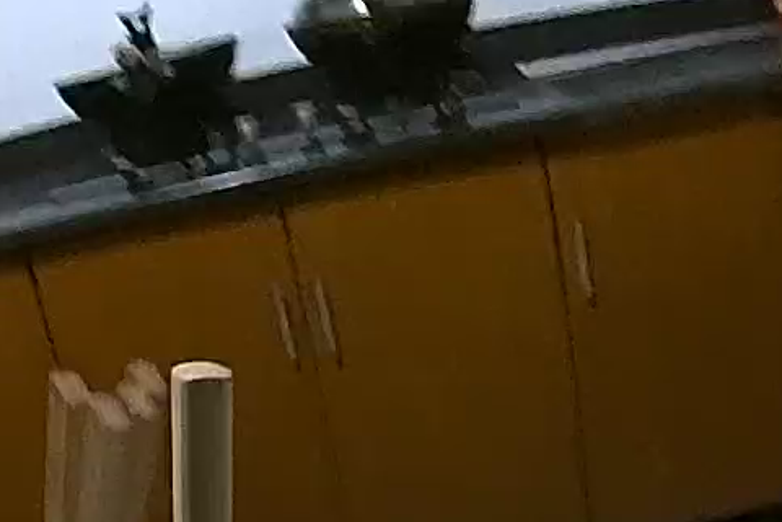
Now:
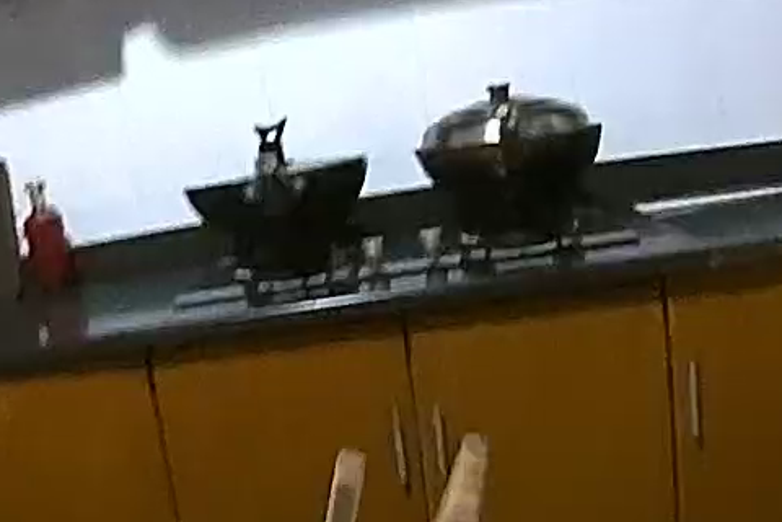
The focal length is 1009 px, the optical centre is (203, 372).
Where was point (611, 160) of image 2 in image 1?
[492, 26]
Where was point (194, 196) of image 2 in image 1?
[66, 92]
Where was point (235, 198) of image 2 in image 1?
[106, 90]
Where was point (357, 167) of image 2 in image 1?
[227, 48]
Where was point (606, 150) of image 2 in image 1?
[483, 15]
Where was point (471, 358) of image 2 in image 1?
[351, 231]
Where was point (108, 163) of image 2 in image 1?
out of view
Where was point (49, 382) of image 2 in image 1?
out of view
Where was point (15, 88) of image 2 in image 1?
out of view
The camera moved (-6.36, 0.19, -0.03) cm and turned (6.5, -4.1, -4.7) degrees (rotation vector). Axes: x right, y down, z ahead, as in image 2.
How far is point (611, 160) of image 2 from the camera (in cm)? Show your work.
In image 1: (492, 26)
Lens distortion: too large to triangulate
Depth by eye ≈ 182.6 cm
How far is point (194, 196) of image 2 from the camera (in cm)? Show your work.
In image 1: (66, 92)
Lens distortion: too large to triangulate
Depth by eye ≈ 169.2 cm
